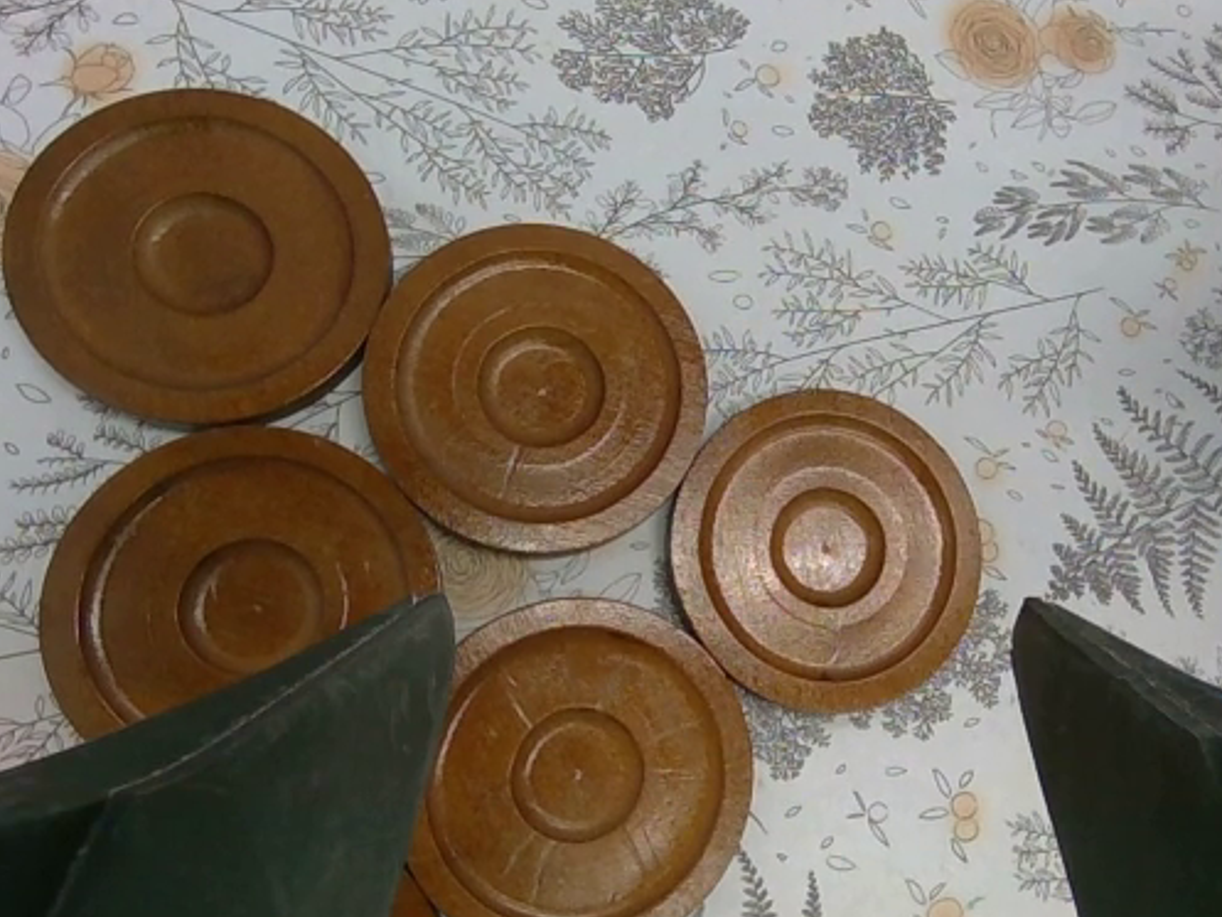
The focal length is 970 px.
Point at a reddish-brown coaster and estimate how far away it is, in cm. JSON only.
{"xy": [197, 244], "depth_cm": 29.7}
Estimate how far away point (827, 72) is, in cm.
36.6
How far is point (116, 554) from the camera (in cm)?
27.7
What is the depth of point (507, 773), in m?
0.293
